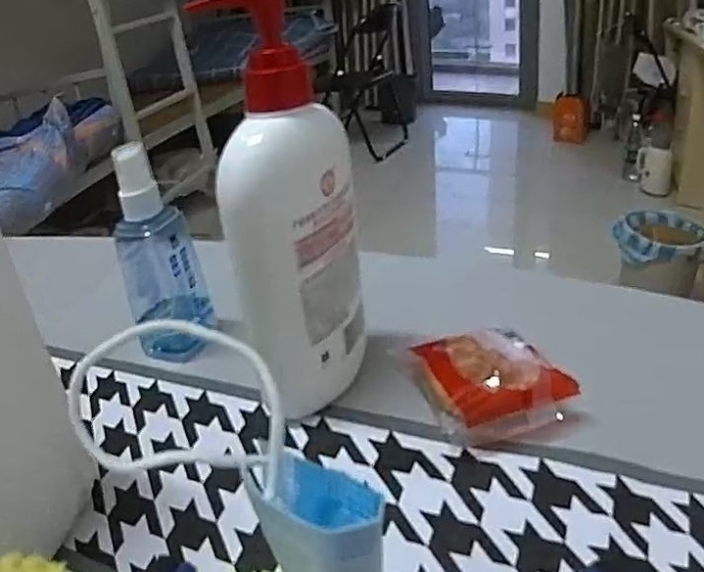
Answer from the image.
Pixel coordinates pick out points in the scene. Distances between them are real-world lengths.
Say how far point (84, 529) is from point (659, 72). Roughly 2.97m
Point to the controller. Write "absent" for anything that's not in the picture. absent
Point to a blue face mask, then give the depth in m. Write "absent" for anything that's not in the picture. (328, 524), 0.14m
What's the straight distance from point (666, 187) over to point (157, 449)? Roughly 2.61m
